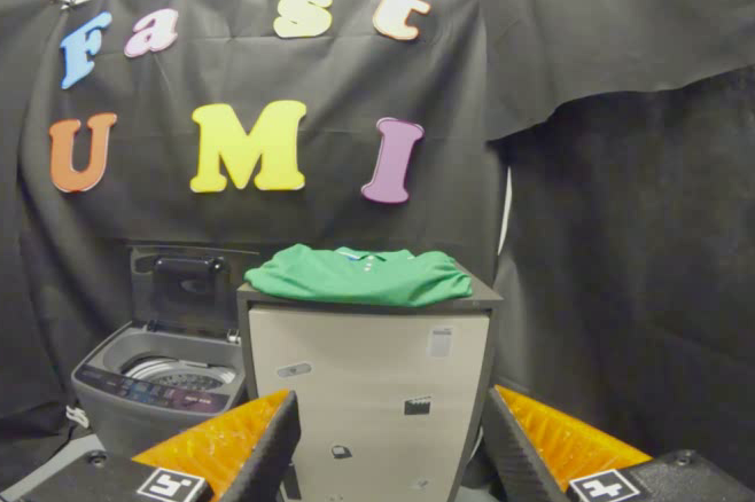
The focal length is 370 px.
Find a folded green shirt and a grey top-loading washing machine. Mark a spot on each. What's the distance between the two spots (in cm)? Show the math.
Folded green shirt: pixel (358, 276), depth ≈ 55.9 cm
Grey top-loading washing machine: pixel (161, 386), depth ≈ 56.2 cm
Gap across the image ≈ 48.0 cm
Depth gap = 56.2 - 55.9 = 0.3 cm
Distance = sqrt(gap across the image^2 + depth gap^2) = sqrt(48.0^2 + 0.3^2) = 48.0 cm
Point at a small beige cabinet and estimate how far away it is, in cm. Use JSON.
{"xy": [366, 418], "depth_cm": 54.8}
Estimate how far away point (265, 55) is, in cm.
94.8
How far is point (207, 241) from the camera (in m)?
1.036
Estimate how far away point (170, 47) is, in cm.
86.8
